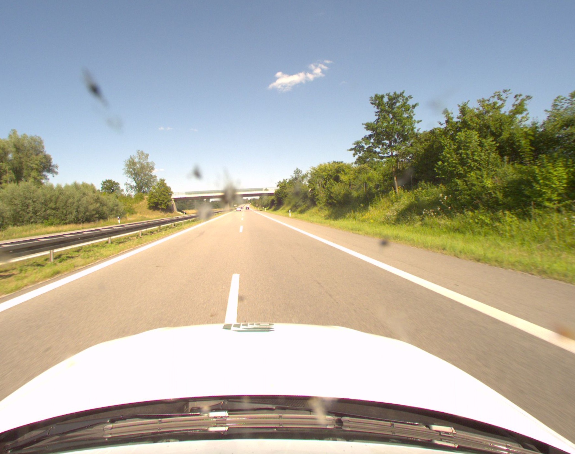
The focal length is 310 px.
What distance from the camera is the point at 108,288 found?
18.6 feet

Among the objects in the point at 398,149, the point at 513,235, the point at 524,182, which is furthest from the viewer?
the point at 398,149

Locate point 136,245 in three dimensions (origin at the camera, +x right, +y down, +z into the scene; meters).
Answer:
(-6.18, 0.76, 12.11)

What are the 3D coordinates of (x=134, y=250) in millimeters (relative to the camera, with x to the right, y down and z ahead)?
(-5446, 851, 10544)

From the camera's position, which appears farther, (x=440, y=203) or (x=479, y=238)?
(x=440, y=203)

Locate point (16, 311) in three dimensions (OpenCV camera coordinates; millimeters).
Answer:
(-4119, 1276, 4338)

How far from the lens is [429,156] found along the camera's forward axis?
25.4 metres

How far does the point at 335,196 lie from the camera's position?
3877 cm

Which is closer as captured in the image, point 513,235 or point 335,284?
point 335,284

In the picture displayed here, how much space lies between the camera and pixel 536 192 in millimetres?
13187

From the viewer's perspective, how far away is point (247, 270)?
7.51 metres

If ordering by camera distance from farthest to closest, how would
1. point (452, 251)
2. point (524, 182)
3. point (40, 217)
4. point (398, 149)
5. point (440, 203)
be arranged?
point (40, 217), point (398, 149), point (440, 203), point (524, 182), point (452, 251)

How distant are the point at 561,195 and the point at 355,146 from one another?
1605 cm

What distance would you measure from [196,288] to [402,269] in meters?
4.67

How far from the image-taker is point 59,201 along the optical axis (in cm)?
4867

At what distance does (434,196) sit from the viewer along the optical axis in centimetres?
2182

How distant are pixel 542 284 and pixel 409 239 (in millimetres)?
7122

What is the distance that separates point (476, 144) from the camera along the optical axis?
641 inches

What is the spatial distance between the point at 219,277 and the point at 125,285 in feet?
6.18

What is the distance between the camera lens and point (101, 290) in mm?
5582

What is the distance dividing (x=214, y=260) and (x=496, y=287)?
6289 millimetres

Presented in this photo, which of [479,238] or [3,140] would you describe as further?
[3,140]

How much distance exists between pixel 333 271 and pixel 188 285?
3.25 meters
